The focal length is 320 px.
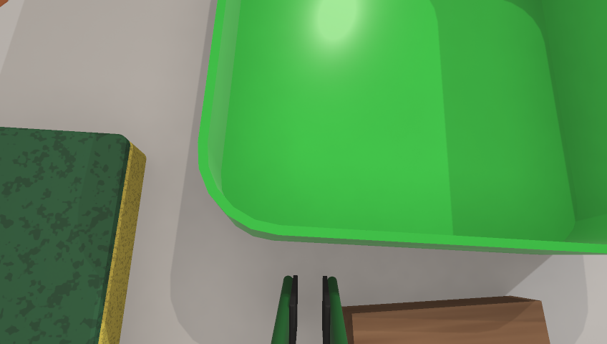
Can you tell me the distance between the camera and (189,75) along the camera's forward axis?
0.552 feet

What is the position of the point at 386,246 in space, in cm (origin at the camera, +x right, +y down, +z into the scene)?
(4.2, 3.8, 16.0)

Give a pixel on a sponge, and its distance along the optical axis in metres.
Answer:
(66, 234), 0.117 metres

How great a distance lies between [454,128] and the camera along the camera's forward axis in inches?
7.05

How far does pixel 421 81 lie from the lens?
0.184 m

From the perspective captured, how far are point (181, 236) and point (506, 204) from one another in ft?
0.554

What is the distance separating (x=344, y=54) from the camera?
0.595 feet

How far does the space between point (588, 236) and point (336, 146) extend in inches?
5.32

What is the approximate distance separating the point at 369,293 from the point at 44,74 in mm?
193

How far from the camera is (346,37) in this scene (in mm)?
184

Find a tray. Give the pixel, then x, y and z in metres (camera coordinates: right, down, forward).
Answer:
(411, 122), at (0.060, -0.027, 0.176)

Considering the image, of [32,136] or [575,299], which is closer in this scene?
[32,136]

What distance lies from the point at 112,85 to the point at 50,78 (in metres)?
0.029

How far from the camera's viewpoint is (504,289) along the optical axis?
0.163m

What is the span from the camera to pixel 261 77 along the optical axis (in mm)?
170

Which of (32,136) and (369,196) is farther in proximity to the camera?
(369,196)

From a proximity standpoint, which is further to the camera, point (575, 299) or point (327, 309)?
point (575, 299)

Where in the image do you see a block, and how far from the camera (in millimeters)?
(449, 322), 137 millimeters

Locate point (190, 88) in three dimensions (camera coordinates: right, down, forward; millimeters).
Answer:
(-60, -44, 167)

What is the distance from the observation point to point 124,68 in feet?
0.540
